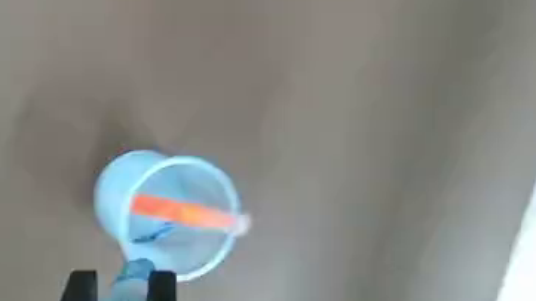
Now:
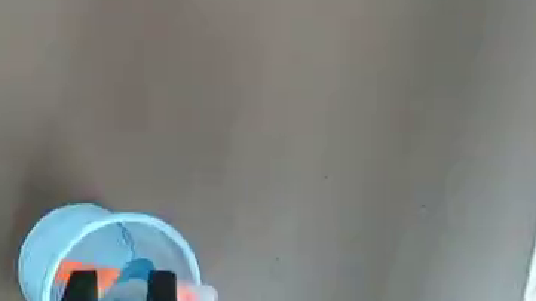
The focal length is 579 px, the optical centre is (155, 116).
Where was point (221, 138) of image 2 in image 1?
[259, 105]
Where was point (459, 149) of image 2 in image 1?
[464, 124]
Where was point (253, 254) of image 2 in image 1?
[278, 200]
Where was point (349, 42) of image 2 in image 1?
[373, 29]
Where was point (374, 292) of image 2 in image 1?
[379, 239]
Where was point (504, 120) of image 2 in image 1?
[508, 102]
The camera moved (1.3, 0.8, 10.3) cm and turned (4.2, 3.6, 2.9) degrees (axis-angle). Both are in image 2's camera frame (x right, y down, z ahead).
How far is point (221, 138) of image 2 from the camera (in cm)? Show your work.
In image 1: (259, 105)
Lens distortion: small
With the camera's turn undone = (259, 105) rotated by (-4.2, -3.6, -2.9) degrees = (222, 143)
Disparity in y = 143 − 138 = 5 px, too small to triangulate
Estimated depth ≈ 44.2 cm
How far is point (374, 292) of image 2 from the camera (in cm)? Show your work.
In image 1: (379, 239)
Lens distortion: small
With the camera's turn undone = (379, 239) rotated by (-4.2, -3.6, -2.9) degrees = (349, 270)
Disparity in x = 349 − 374 = -25 px
Pixels from centre = 349 − 155 = 194 px
Depth = (focal length × move right − pixels from centre × move ahead) ÷ disparity = (579 × 1.3 − 194 × 10.3) ÷ (-25) = (752.7 − 1998.2) ÷ (-25) = -1245.5 ÷ (-25) = 49.8 cm
